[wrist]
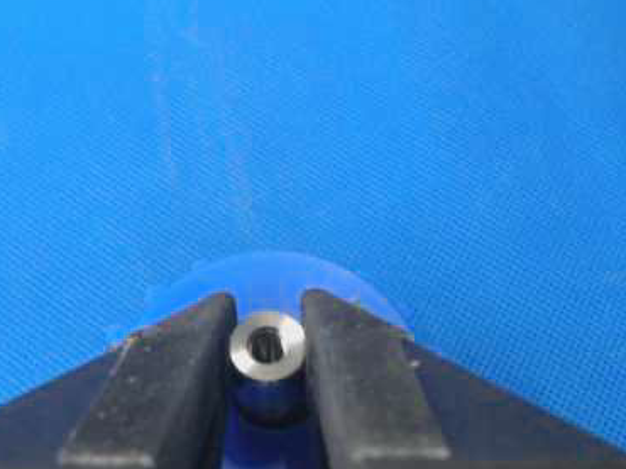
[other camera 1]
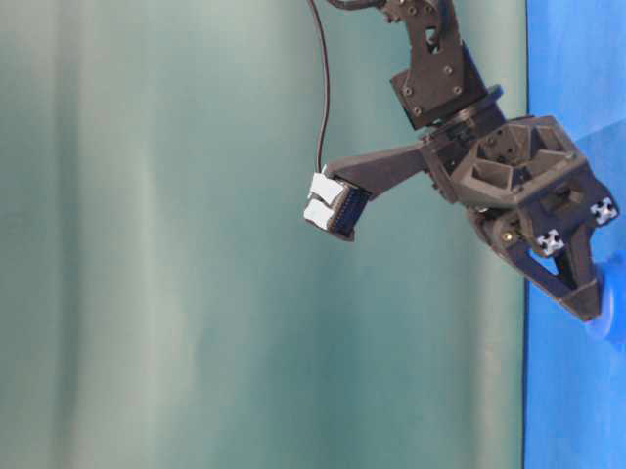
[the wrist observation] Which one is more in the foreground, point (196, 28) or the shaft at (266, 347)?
the shaft at (266, 347)
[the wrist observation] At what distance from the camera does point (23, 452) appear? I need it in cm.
8.5 cm
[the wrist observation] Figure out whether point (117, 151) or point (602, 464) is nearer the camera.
point (602, 464)
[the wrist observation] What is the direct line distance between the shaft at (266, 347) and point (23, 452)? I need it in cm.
7.3 cm
